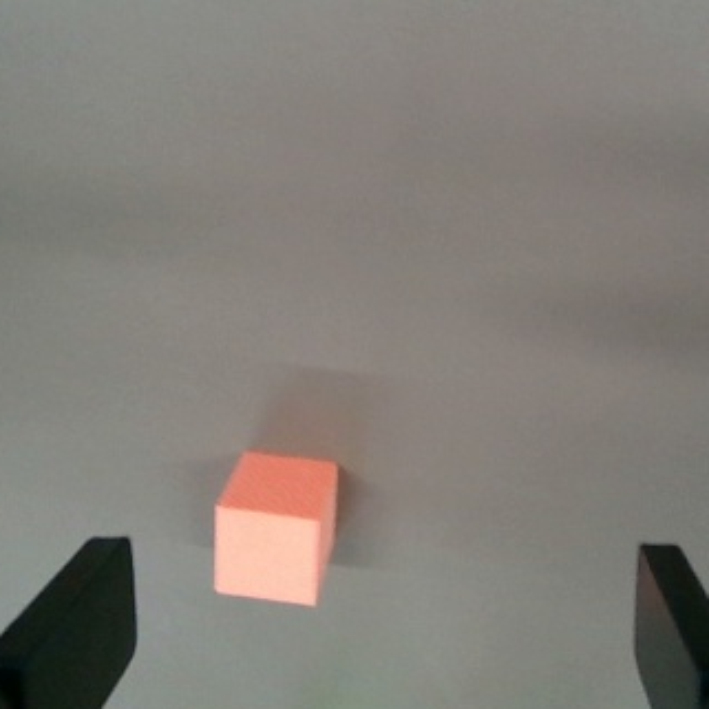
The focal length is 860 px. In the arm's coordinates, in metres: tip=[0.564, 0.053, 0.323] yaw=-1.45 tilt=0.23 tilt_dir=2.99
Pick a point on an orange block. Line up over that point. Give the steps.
Orange block: pixel (279, 531)
Spot straight below the gripper: (458, 162)
Offset right in the picture: about -0.105 m
Offset up in the picture: about -0.207 m
Picture right, in the arm's axes = (cos(yaw), sin(yaw)) = (cos(-1.45), sin(-1.45)) = (0.121, -0.993)
Picture up, in the arm's axes = (-sin(yaw), cos(yaw)) = (0.993, 0.121)
Move = offset right * picture right + offset up * picture up = -0.105 * (0.121, -0.993) + (-0.207) * (0.993, 0.121) = (-0.218, 0.079) m
New position = tip + move = (0.564, 0.053) + (-0.218, 0.079) = (0.346, 0.132) m
Distance to move = sqrt((-0.218)^2 + 0.079^2) = 0.232 m
Lined up before the move (within 0.02 m)? 0.232 >= 0.02, so no
